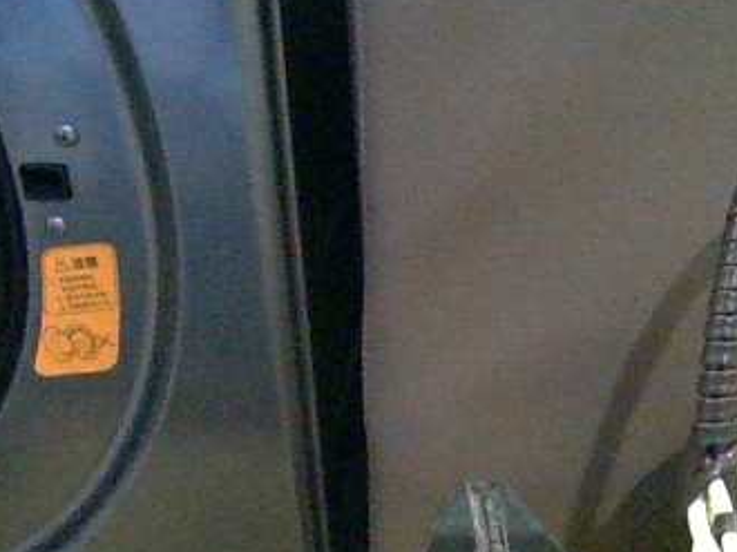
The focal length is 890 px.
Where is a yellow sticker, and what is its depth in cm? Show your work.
Pixel: (77, 309)
Edge pixels: (43, 309), (121, 309)
Apparent size = 121 - 43 = 78 px
Real size ≈ 3.4 cm
Distance = focal length * real size / apparent size = 890 * 3.4 / 78 = 38.8 cm
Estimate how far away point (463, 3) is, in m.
0.315
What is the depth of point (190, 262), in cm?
35.2
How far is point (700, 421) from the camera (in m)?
0.239
